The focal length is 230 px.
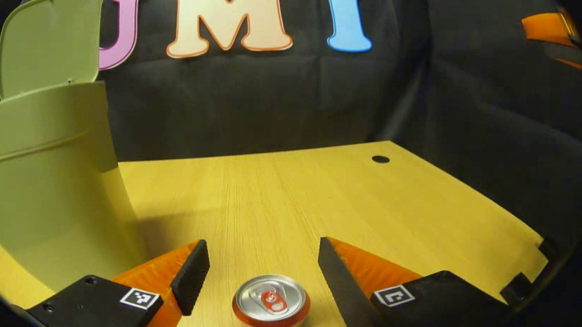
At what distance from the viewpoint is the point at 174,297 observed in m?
0.077

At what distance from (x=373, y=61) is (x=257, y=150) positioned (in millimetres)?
497

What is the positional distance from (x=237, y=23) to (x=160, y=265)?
63.5 cm

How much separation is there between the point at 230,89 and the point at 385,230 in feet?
1.762

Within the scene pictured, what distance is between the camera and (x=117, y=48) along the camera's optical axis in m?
0.419

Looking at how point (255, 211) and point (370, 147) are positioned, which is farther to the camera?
point (370, 147)

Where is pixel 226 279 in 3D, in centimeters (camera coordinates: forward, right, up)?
(26.2, -8.1, -18.0)

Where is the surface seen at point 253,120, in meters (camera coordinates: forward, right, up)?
(0.637, -0.107, 0.139)

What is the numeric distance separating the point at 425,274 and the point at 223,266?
29.5cm

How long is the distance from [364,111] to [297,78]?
0.258 metres

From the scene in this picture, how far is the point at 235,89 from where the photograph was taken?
1.897 feet

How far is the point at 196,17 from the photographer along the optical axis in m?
0.450

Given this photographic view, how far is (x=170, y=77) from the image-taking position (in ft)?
1.683

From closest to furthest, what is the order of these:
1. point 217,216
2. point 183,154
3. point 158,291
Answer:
point 158,291
point 217,216
point 183,154

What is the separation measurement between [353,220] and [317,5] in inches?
25.77

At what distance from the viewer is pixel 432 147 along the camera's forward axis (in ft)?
2.313

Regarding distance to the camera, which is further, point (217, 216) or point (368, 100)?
point (368, 100)

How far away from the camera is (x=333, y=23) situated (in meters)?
0.548

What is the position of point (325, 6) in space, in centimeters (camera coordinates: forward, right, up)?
(52.0, 12.2, 52.7)

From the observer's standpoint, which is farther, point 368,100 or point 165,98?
point 368,100

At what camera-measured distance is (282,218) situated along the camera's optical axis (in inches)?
15.57

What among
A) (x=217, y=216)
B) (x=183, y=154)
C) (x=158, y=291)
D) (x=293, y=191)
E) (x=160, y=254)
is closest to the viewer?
(x=158, y=291)

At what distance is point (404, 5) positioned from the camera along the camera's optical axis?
535 mm
